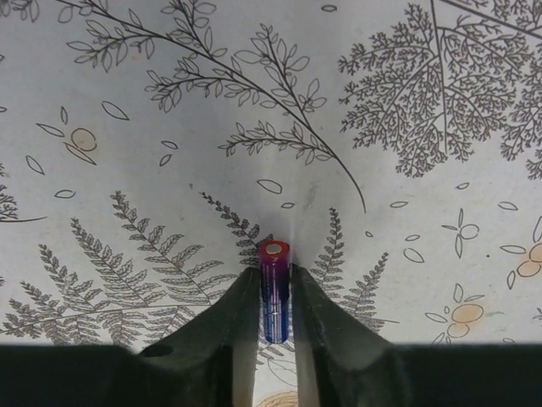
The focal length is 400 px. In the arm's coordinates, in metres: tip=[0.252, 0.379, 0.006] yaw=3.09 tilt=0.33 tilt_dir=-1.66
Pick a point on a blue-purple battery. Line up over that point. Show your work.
Blue-purple battery: at (275, 250)
Spot straight below the gripper: (275, 276)
Error right in the image ≈ 0.000 m
Error up in the image ≈ 0.013 m
Image right, in the arm's axes = (cos(yaw), sin(yaw)) = (cos(3.09), sin(3.09)) = (-0.999, 0.052)
Image up, in the arm's axes = (-sin(yaw), cos(yaw)) = (-0.052, -0.999)
Move = error right · image right + error up · image up = 0.000 · (-0.999, 0.052) + 0.013 · (-0.052, -0.999) = (-0.001, -0.013) m
New position = tip + move = (0.252, 0.379) + (-0.001, -0.013) = (0.251, 0.366) m
Length of the move = √((-0.001)² + (-0.013)²) = 0.013 m
Lined up before moving (within 0.02 m)? 0.013 < 0.02, so yes
